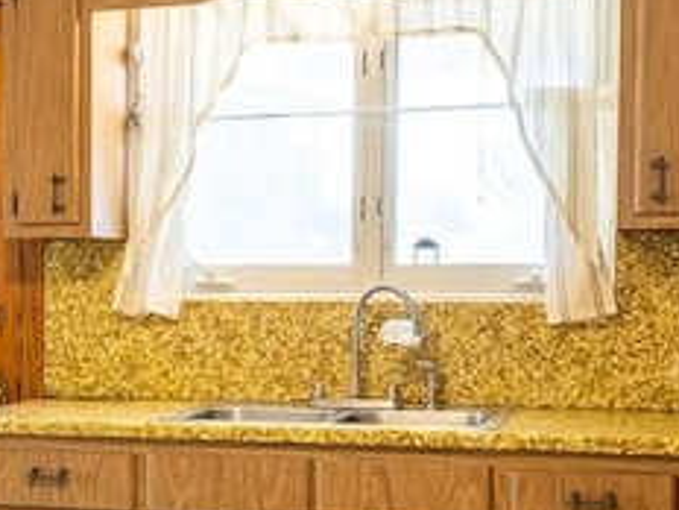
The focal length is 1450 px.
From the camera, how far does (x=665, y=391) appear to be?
12.8 feet

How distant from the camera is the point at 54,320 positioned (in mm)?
4210

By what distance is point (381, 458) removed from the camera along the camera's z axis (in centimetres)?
342

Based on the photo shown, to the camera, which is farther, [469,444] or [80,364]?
[80,364]

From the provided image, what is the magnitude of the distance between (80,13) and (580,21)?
51.1 inches

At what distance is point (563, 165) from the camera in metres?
3.83

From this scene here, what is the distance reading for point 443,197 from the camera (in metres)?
4.09

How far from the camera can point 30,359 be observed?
13.8 ft

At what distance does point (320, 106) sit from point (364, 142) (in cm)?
17

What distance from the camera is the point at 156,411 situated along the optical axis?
3827 mm

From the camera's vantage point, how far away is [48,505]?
11.7 feet

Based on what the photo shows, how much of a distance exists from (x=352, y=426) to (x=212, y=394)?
71 cm

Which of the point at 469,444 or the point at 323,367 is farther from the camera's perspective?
the point at 323,367

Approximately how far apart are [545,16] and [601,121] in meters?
0.30

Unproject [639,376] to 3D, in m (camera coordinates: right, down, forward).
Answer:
(0.77, 0.32, 3.90)

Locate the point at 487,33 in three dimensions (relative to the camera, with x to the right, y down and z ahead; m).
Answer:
(0.37, -0.56, 3.83)

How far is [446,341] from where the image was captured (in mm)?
4005

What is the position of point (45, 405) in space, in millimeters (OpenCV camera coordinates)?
(-817, 418, 3961)

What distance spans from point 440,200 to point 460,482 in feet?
3.20

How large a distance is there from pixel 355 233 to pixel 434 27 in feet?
2.03
